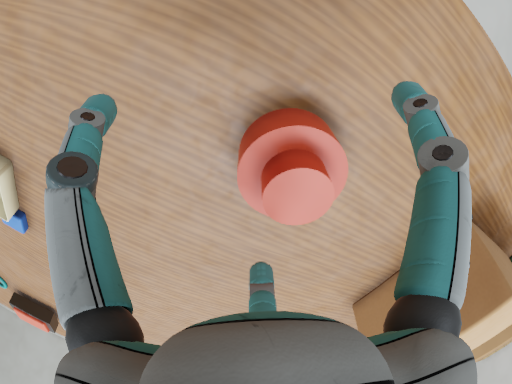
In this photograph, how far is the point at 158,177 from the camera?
0.327 m

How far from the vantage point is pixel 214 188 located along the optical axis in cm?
34.0

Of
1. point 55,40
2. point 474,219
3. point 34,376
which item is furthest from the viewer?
point 34,376

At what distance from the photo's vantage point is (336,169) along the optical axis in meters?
0.265

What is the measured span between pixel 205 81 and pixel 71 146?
0.634 feet

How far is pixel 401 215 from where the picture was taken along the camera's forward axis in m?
0.381

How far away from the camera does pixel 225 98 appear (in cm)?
26.5

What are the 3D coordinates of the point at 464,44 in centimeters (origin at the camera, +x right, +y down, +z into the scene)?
(25.9, -18.3, 20.9)

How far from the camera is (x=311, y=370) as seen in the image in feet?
0.077

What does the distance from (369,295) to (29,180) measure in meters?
0.724

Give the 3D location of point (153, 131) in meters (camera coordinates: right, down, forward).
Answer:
(-0.122, -0.072, 0.286)

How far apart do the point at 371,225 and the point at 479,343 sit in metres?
0.551

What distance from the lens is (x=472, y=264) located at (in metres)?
0.324

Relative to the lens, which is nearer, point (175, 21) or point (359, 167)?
point (175, 21)

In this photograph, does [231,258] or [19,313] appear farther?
[19,313]

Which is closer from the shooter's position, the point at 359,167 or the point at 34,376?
the point at 359,167

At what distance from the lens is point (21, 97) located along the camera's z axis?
0.235 meters

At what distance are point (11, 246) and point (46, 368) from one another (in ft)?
14.132

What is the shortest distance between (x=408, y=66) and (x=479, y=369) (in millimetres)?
3865

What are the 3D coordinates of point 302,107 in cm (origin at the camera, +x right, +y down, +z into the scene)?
(5.2, -9.4, 27.3)

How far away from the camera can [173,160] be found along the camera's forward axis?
0.311 m

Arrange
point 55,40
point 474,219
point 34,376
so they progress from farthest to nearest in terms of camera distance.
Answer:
point 34,376
point 474,219
point 55,40

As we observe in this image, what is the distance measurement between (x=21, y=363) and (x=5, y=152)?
15.563ft
